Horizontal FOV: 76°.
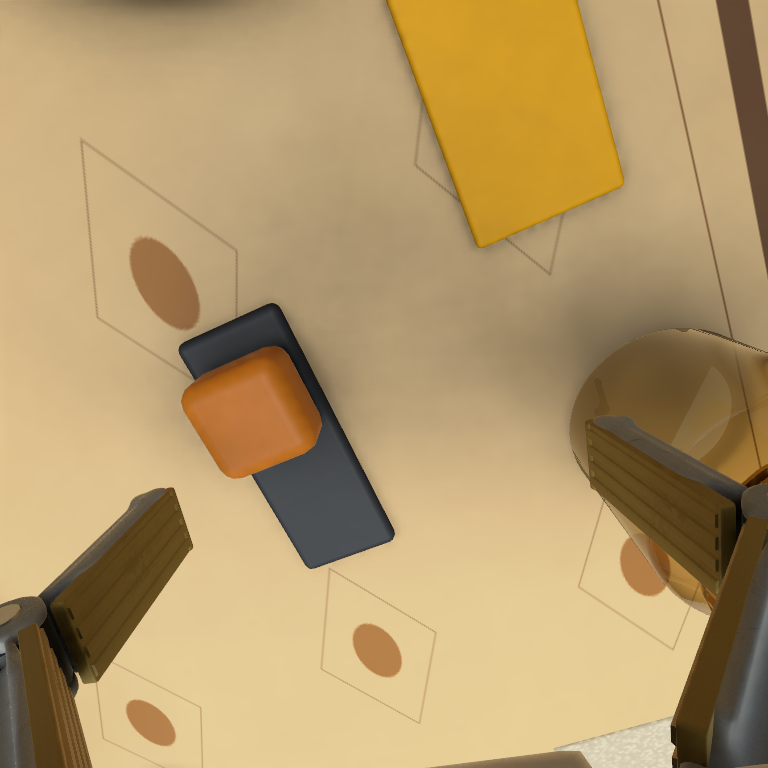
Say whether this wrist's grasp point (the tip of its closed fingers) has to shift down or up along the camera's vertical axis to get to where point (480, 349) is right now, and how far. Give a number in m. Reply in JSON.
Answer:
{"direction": "up", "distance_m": 0.049}

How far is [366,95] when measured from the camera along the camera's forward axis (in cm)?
18.3

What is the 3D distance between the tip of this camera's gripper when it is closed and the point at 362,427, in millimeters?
62

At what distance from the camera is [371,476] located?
23.7 centimetres

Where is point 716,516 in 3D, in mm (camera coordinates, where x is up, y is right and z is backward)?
(-28, 71, -104)

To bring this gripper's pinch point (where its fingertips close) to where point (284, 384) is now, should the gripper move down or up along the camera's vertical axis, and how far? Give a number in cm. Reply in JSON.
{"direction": "up", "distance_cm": 3.4}

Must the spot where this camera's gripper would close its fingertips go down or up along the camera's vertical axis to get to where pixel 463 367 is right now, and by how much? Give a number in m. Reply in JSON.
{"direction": "up", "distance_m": 0.041}

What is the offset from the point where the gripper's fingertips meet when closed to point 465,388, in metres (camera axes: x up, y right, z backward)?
(0.032, 0.036, -0.052)

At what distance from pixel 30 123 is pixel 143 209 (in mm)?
50

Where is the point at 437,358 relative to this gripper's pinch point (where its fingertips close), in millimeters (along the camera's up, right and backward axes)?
(45, 23, -47)

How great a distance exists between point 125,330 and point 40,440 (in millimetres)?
74

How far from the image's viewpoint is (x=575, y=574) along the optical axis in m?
0.25

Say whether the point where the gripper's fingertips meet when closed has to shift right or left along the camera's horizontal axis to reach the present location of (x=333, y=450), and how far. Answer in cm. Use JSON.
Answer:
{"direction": "left", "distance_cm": 2.4}

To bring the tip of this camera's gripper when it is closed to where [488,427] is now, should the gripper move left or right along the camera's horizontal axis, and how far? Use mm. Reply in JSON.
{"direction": "right", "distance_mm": 48}

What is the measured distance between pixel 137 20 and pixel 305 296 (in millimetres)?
113

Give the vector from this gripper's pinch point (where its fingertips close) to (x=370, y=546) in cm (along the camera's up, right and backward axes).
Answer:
(-4.7, -0.7, -7.6)

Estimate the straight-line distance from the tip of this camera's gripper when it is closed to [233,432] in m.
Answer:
0.07

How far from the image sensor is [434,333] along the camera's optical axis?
8.38 inches

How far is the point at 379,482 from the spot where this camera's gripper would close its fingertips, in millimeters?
70

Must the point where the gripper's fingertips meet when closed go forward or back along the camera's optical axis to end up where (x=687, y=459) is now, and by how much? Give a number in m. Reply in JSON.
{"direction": "back", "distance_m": 0.045}
